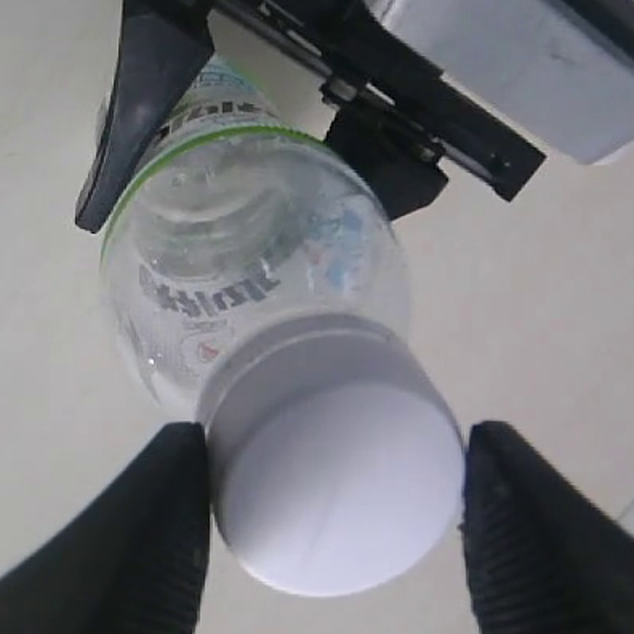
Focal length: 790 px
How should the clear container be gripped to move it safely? Hold it gently but firmly around its sides, without squeezing hard enough to dent or crush it.
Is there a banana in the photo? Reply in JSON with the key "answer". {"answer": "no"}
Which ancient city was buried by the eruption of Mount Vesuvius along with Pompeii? Herculaneum
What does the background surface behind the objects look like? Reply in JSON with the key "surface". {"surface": "plain, pale off-white or beige"}
